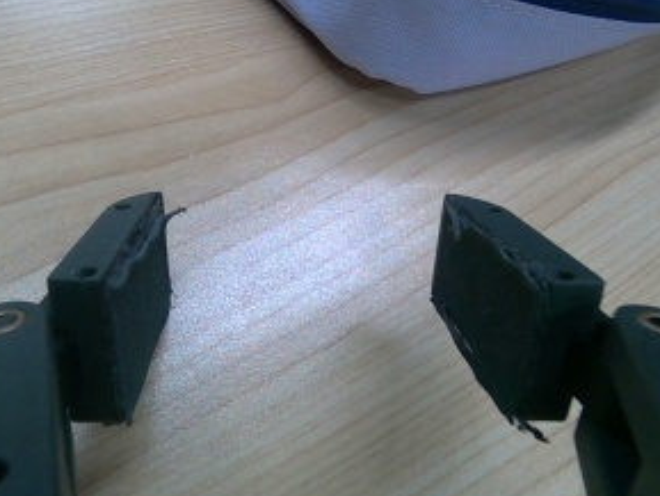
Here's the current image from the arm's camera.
**Question:** If you measured straight from the surface at (83, 440) to the surface at (53, 184) with a ruler, what would you get? Round it. Don't use digits.
**Answer:** Six centimetres

**Question:** What's the straight distance from the surface at (238, 202) over to the surface at (110, 280)? Round it. Don't use digits.
**Answer:** Six centimetres

**Question:** whether the surface at (238, 202) is farther from the viewer than the surface at (336, 467)
**Answer:** Yes

**Question:** which of the surface at (53, 184) and the surface at (387, 74) does the camera see from farther away
**Answer:** The surface at (387, 74)

**Question:** What is the Euclidean distance between the surface at (387, 74) and the surface at (604, 458)? Round it. Don't use digits.
**Answer:** Eleven centimetres

**Question:** I want to know how far the surface at (110, 280) is from the camera. Round it. Don't use digits.
**Answer:** Seven centimetres

